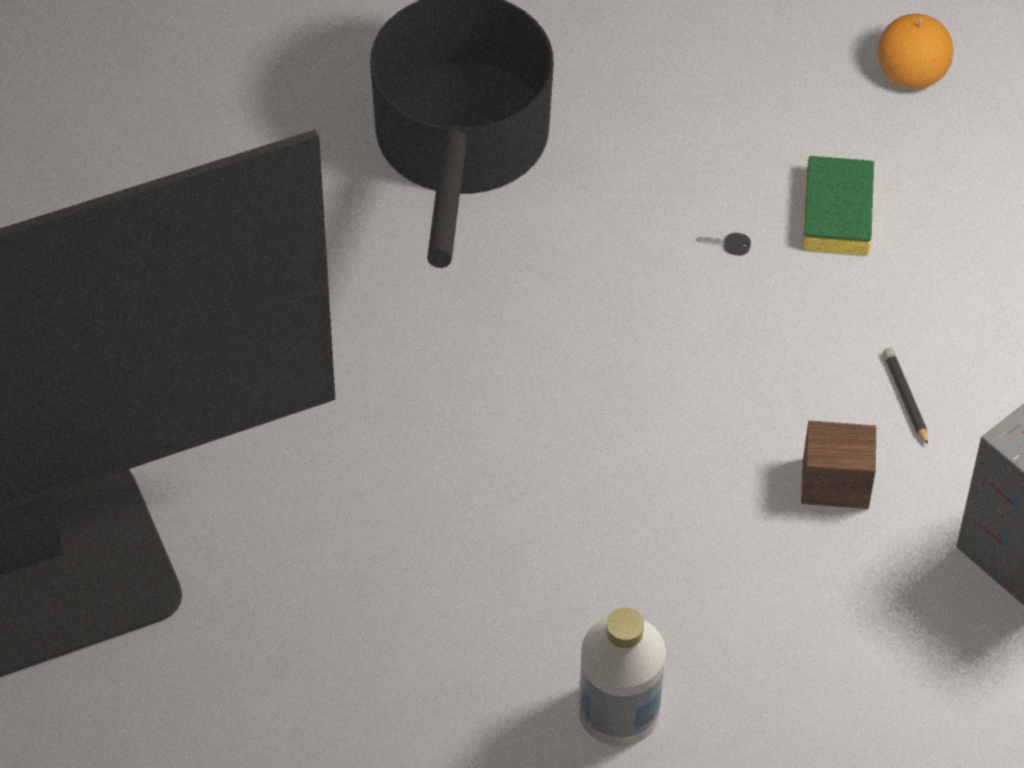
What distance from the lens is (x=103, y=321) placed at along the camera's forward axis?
2.45 meters

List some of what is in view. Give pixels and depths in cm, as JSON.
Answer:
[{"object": "pencil", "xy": [905, 393], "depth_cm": 280.2}, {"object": "key", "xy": [731, 243], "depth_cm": 290.9}]

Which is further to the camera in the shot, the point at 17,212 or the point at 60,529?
the point at 17,212

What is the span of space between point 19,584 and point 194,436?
207mm

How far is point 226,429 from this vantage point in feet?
8.64

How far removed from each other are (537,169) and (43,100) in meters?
0.48

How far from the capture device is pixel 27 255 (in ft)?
7.73

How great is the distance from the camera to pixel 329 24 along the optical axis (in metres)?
3.07

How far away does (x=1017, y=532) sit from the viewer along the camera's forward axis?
262.4cm

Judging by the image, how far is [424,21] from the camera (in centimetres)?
298.0

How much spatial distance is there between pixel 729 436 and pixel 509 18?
18.64 inches

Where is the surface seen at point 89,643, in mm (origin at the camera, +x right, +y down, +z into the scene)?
(-354, 218, 2648)

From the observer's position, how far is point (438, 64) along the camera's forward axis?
3033mm

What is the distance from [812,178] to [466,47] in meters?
0.36

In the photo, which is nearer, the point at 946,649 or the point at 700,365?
the point at 946,649

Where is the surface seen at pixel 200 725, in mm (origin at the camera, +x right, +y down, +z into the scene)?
(-257, 282, 2609)

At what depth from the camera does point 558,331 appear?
112.26 inches

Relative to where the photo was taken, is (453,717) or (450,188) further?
(450,188)
